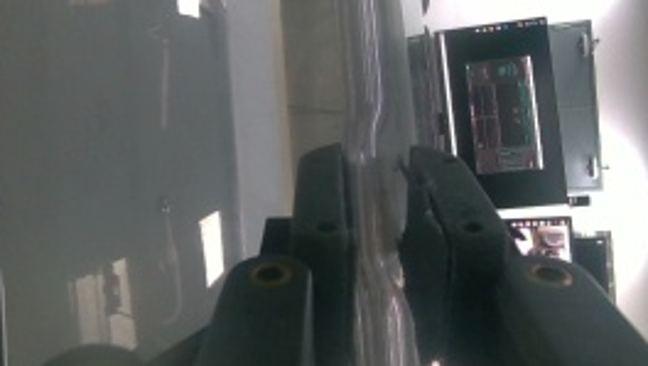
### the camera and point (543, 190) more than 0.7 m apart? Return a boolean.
True

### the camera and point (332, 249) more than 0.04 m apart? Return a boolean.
True

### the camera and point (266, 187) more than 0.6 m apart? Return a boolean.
False

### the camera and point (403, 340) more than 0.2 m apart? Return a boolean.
False

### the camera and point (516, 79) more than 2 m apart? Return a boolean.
False

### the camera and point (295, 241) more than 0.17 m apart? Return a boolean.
False

